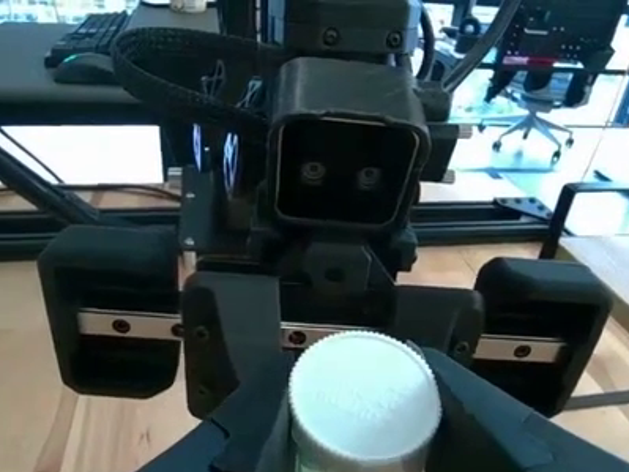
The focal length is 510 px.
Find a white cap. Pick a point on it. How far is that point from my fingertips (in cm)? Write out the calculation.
Where the fingertips would meet: at (359, 372), depth ~ 10.9 cm
White cap: at (364, 395), depth ~ 8.4 cm
Ahead = object depth - fingertip depth = 8.4 - 10.9 = -2.5 cm
Right of the fingertips ~ -0.1 cm
Down from the fingertips ~ 0.0 cm
Straight-line distance = sqrt(ahead**2 + right**2 + down**2) = sqrt((-2.5)**2 + (-0.1)**2 + 0.0**2) = 2.5 cm
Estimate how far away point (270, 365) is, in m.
0.097
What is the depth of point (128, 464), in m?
0.317
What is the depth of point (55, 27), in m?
1.077
